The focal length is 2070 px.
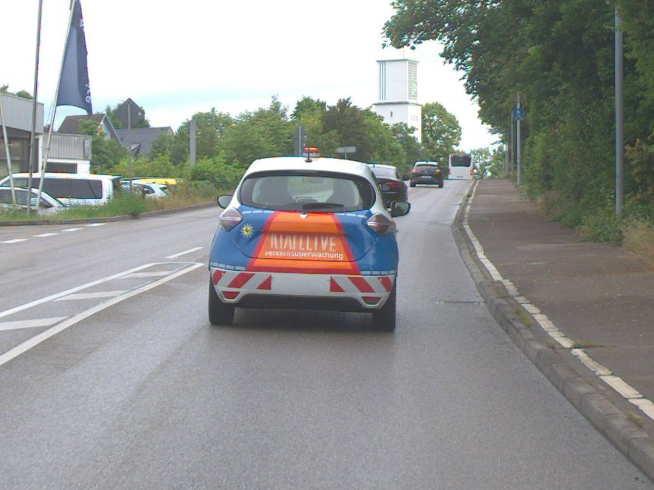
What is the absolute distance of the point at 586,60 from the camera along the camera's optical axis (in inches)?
1521

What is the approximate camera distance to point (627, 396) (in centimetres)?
1302

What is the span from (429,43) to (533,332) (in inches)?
1296

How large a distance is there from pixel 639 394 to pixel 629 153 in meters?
25.2

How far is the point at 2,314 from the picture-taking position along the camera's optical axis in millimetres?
19271

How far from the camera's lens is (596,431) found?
40.2ft

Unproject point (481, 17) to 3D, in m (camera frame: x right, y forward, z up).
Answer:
(3.73, 49.76, 5.45)

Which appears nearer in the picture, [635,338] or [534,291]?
[635,338]

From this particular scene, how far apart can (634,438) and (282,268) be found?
6.71m

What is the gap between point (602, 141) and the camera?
40582 millimetres

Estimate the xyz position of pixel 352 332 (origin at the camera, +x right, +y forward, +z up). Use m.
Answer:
(0.22, 18.21, -0.76)

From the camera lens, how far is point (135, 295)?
22287mm

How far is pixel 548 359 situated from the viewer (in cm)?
1617

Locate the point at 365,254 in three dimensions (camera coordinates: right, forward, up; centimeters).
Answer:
(33, 1773, -8)

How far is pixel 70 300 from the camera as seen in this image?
2132cm

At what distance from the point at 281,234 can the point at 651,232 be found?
15213 mm

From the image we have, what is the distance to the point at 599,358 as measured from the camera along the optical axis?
49.9ft

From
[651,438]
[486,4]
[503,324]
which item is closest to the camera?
[651,438]

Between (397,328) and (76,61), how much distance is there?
34.8 m

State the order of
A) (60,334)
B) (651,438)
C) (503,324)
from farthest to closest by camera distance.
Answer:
(503,324) → (60,334) → (651,438)

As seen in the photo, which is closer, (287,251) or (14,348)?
(14,348)

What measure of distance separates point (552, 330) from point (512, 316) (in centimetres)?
282
